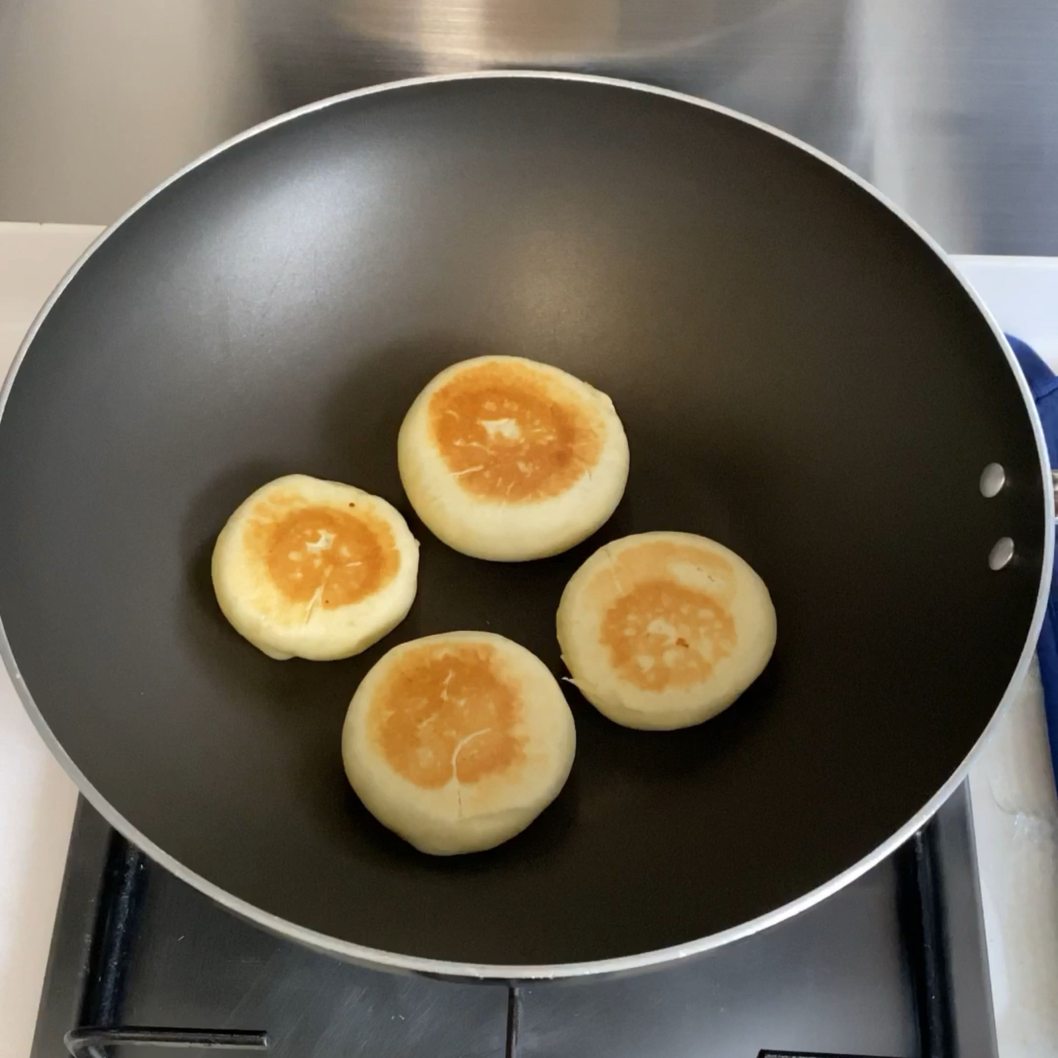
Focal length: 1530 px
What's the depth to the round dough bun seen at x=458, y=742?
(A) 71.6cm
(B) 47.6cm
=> B
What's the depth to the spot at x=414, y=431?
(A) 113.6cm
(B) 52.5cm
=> B
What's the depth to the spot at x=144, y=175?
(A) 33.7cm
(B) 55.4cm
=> B
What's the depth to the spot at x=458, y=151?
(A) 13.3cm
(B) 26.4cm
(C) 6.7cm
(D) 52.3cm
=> D
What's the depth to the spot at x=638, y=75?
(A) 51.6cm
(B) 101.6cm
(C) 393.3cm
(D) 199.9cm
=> A
